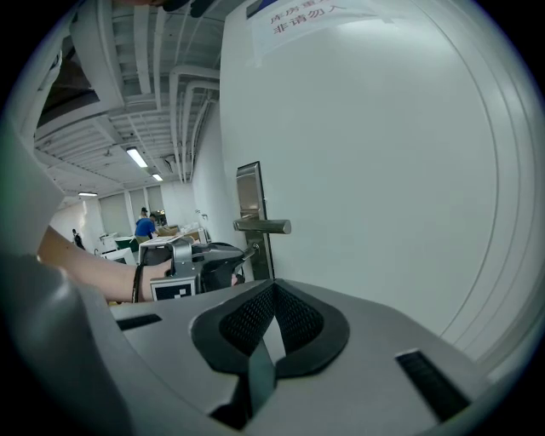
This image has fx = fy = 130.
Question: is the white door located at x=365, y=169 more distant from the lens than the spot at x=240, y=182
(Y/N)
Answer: N

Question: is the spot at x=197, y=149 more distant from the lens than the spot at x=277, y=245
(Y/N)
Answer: Y

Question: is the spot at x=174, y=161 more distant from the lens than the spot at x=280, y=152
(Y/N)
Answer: Y

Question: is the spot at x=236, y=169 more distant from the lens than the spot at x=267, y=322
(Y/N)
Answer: Y

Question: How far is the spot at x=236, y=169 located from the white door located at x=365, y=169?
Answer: 271 millimeters

